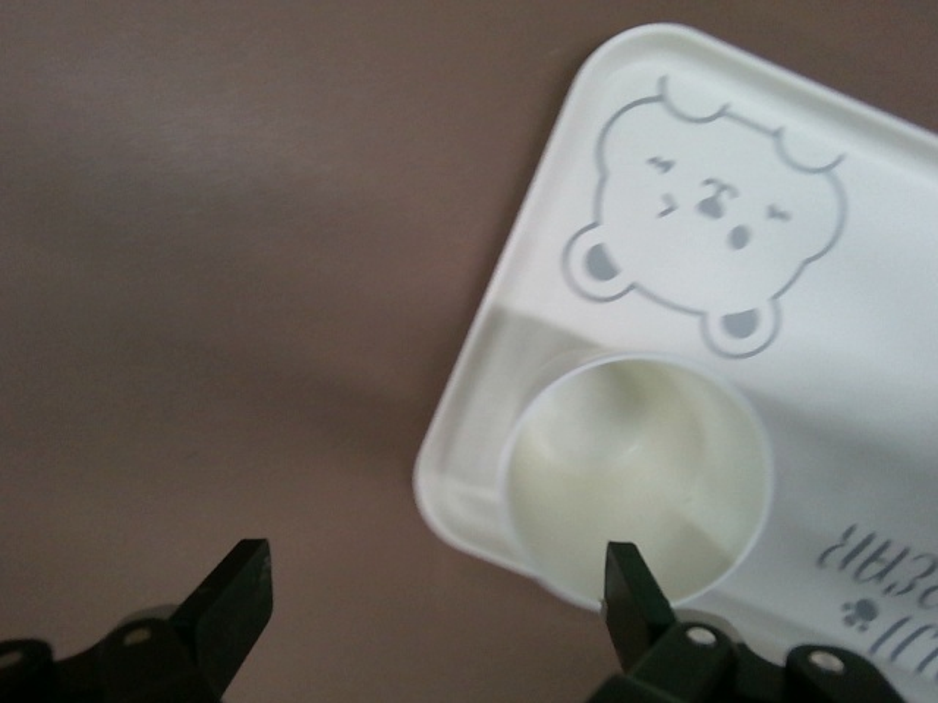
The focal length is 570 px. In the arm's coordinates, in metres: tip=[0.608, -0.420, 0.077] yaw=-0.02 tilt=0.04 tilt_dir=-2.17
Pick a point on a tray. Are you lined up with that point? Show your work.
Tray: at (880, 293)
Where the gripper would land: (453, 481)
Offset right in the picture: about 0.174 m
Offset up in the picture: about 0.078 m
Picture right, in the arm's axes = (cos(yaw), sin(yaw)) = (cos(-0.02), sin(-0.02)) = (1.000, -0.020)
Picture up, in the arm's axes = (-sin(yaw), cos(yaw)) = (0.020, 1.000)
Move = offset right * picture right + offset up * picture up = 0.174 * (1.000, -0.020) + 0.078 * (0.020, 1.000) = (0.176, 0.075) m
Target = tip + move = (0.608, -0.420) + (0.176, 0.075) = (0.784, -0.345) m
Length of the move = sqrt(0.176^2 + 0.075^2) = 0.191 m
Lined up (within 0.02 m)? 0.191 >= 0.02, so no
